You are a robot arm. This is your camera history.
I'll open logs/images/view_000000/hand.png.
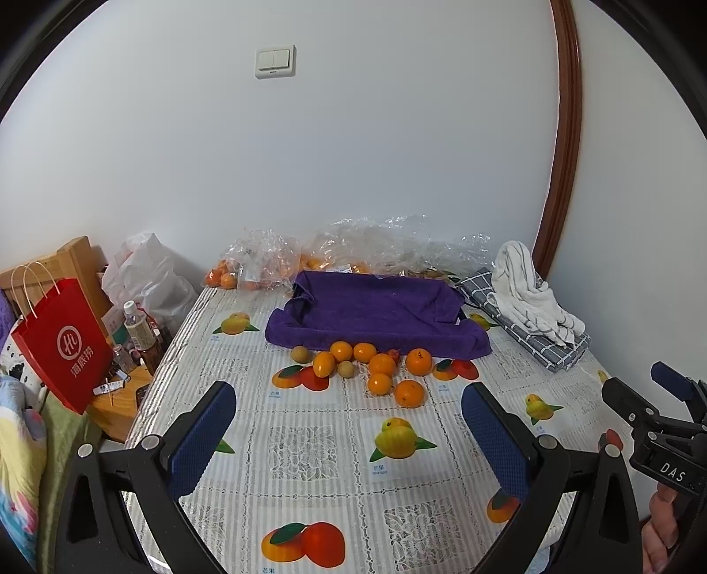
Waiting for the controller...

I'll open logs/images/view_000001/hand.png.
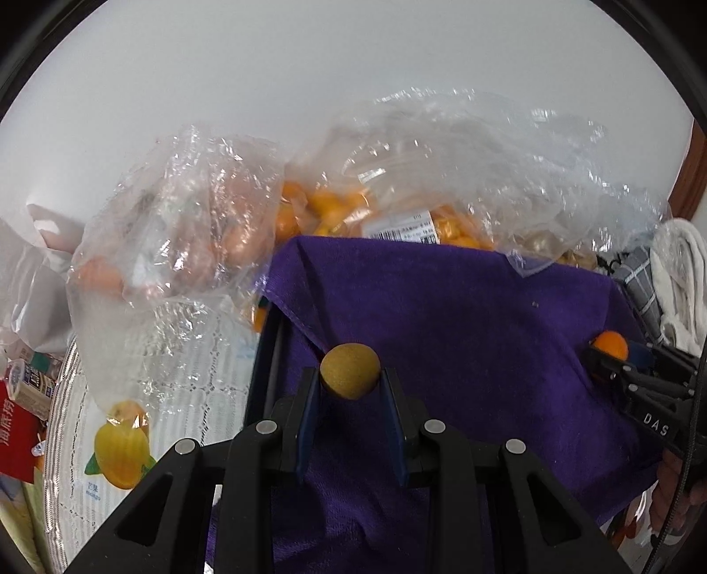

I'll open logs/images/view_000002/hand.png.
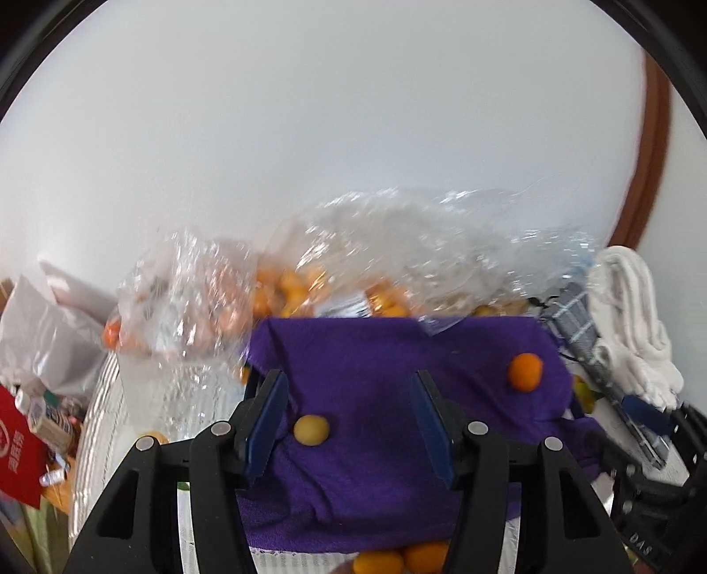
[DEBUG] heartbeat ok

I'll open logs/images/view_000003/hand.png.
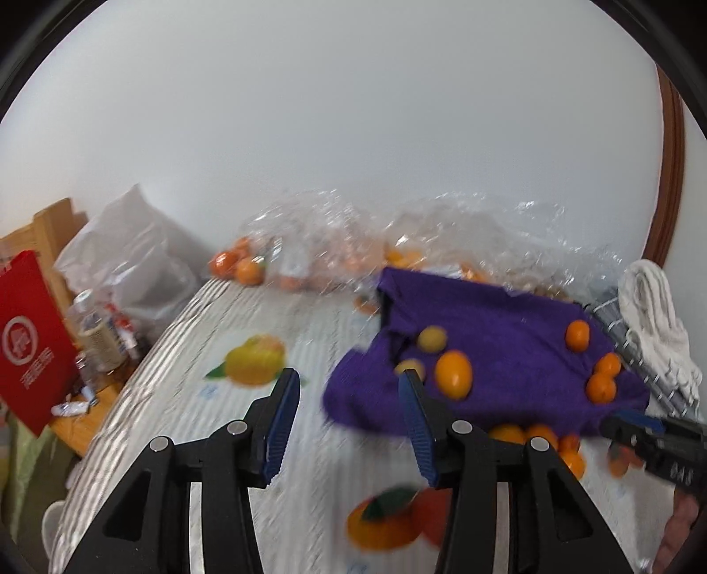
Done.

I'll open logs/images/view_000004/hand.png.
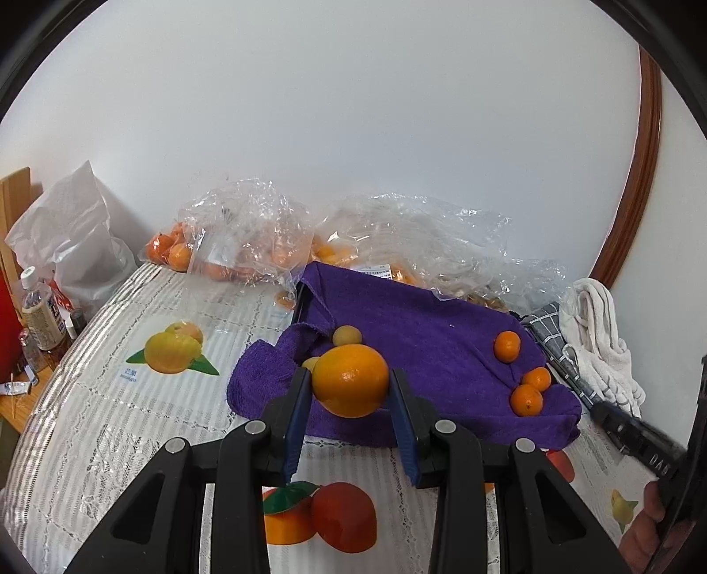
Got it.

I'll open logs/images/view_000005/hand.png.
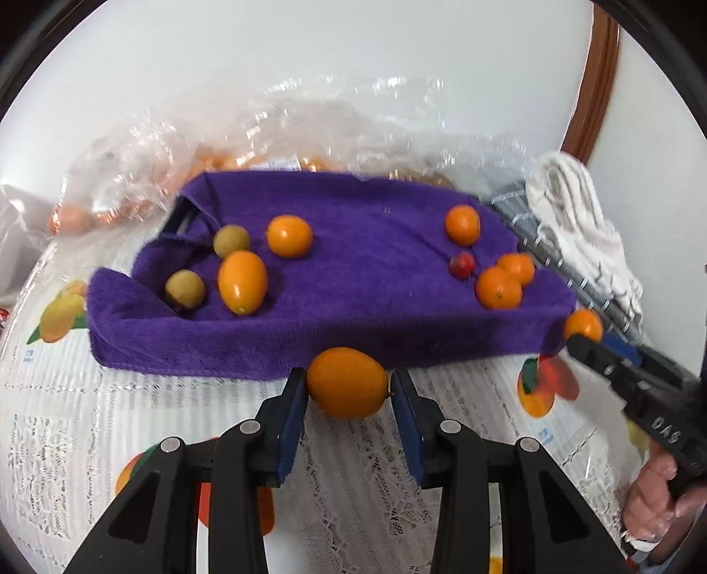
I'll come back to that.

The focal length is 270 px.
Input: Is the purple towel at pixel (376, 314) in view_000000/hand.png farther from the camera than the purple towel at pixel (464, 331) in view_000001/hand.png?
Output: Yep
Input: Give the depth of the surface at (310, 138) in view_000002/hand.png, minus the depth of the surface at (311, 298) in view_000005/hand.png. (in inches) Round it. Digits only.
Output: 3
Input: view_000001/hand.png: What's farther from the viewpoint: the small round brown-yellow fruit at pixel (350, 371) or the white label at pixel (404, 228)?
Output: white label
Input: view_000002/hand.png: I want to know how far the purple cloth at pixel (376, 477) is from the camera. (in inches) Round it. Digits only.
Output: 7
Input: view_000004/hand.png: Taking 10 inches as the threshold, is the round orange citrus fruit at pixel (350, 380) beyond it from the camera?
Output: Nope
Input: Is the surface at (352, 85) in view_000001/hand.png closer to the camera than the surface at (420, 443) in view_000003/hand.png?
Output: Nope
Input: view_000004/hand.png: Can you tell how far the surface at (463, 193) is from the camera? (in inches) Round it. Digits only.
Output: 16
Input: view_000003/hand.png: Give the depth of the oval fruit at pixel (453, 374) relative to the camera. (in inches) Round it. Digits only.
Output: 8
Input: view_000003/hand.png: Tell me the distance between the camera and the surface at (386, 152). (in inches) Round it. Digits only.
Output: 14
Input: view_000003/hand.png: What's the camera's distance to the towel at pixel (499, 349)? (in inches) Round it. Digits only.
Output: 10
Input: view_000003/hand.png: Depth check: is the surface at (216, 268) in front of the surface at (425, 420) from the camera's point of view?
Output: Nope
